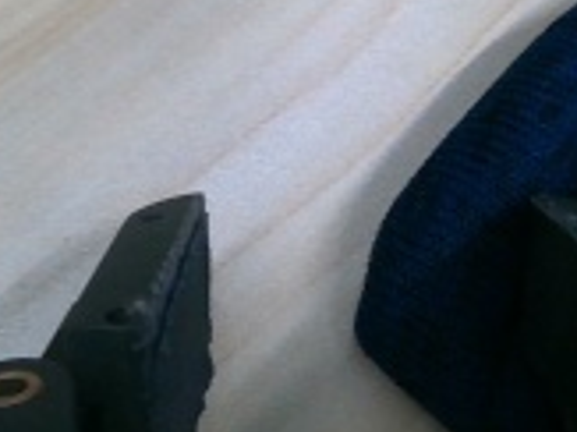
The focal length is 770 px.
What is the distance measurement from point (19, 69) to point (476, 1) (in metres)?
0.08

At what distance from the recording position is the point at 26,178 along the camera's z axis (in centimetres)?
11.9

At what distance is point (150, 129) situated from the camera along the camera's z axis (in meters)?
0.12

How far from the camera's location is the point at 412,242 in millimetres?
101

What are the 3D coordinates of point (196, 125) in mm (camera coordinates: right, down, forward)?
(-15, -15, 125)

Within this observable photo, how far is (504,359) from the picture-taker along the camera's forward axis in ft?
0.32

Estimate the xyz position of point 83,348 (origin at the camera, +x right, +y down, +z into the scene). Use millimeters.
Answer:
(-19, 12, 70)

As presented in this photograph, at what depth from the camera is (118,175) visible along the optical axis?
0.12 metres

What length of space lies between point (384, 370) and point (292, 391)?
0.045 ft

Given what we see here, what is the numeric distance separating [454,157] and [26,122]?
2.69 inches

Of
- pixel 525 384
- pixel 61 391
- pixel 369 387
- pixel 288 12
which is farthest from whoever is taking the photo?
pixel 288 12

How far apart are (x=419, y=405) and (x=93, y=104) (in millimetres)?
69

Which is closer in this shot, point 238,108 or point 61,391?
point 61,391

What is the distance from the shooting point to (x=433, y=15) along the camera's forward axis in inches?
5.35

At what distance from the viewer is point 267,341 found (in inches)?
4.49

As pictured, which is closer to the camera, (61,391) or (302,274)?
(61,391)

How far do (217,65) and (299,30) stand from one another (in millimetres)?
16

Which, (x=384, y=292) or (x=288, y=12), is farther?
(x=288, y=12)

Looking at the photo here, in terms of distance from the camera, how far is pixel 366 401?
112 mm

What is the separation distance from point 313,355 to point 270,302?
1.0 centimetres

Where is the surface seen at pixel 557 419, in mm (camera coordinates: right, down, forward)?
(32, 24, 90)

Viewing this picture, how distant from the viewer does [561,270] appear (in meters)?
0.09

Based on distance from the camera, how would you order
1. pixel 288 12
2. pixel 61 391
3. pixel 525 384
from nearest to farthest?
pixel 61 391, pixel 525 384, pixel 288 12
